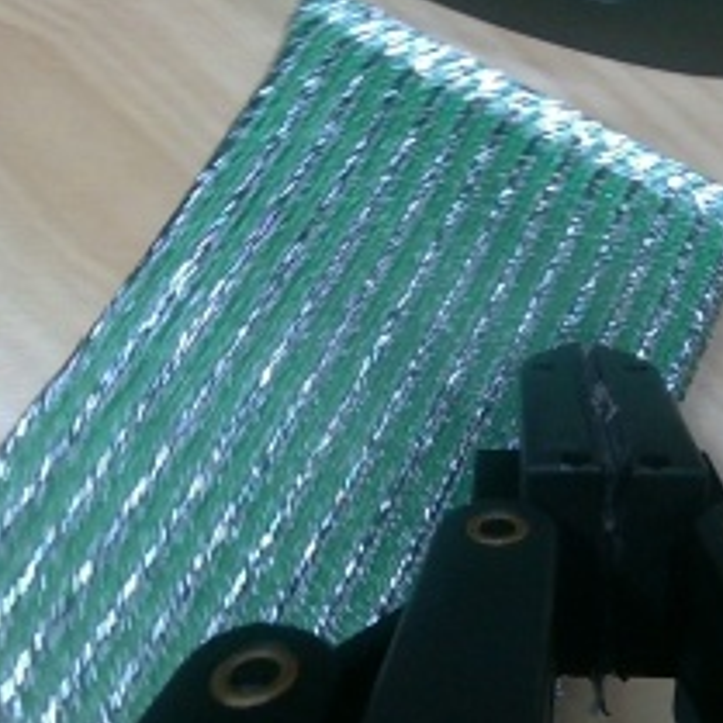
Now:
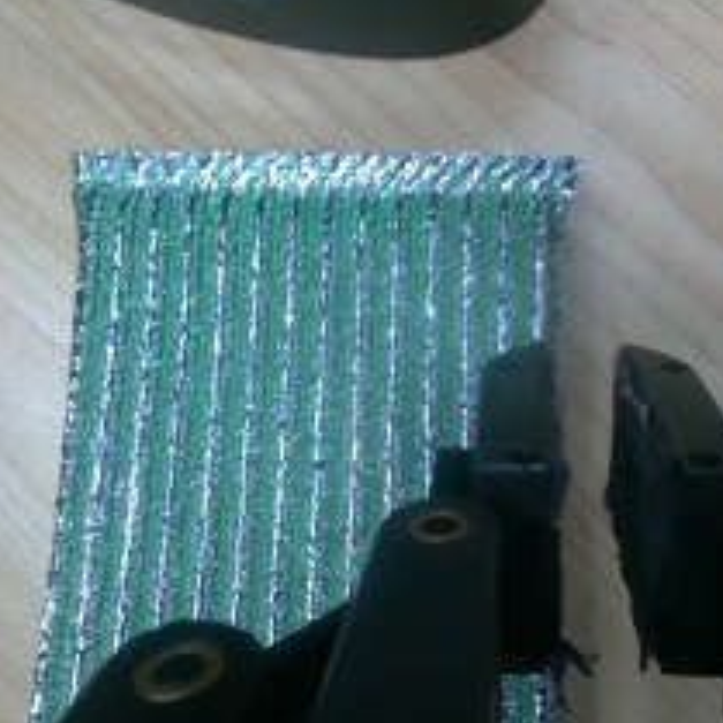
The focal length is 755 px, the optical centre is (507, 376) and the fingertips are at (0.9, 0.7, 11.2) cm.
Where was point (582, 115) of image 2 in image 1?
out of view
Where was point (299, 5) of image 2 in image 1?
[644, 9]
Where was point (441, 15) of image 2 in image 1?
out of view
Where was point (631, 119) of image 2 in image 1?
out of view
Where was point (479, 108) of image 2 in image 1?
out of view
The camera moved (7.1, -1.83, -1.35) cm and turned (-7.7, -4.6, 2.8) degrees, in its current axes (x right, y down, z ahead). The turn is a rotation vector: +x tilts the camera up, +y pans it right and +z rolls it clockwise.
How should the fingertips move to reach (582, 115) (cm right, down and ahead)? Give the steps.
Same point in image 1: out of view, so can't triangulate
Depth by eye ~ 15.1 cm
Right of the camera = (x - centre x) * depth / focal length = (582 - 507) * 15.1 / 755 = 1.5 cm
Down from the camera = (y - centre y) * depth / focal length = (115 - 376) * 15.1 / 755 = -5.2 cm
From the fingertips = (right, down, depth) - fingertips = (1.5, -5.2, 15.1) - (0.9, 0.7, 11.2) = (0.6, -5.9, 3.9) cm
Would closing now pinch that exact spot? no
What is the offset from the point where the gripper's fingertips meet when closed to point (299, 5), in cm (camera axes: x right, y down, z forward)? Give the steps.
Same point in image 1: (644, 9)
Lens distortion: small
With the camera's turn undone = (644, 9) rotated by (7.7, 4.6, -2.8) degrees = (699, -143)
Shift in x = 699 - 299 = 400 px
Pixels from centre = 699 - 507 = 192 px
Depth = (focal length * move right - pixels from centre * move ahead) / shift = (755 * 7.1 - 192 * (-1.35)) / 400 = (5360.5 - (-259.2)) / 400 = 5619.7 / 400 = 14.0 cm
Right of the camera = (x - centre x) * depth / focal length = (299 - 507) * 14.0 / 755 = -3.9 cm
Down from the camera = (y - centre y) * depth / focal length = (5 - 376) * 14.0 / 755 = -6.9 cm
From the fingertips = (right, down, depth) - fingertips = (-3.9, -6.9, 14.0) - (0.9, 0.7, 11.2) = (-4.8, -7.6, 2.8) cm
Would closing now pinch that exact spot? no
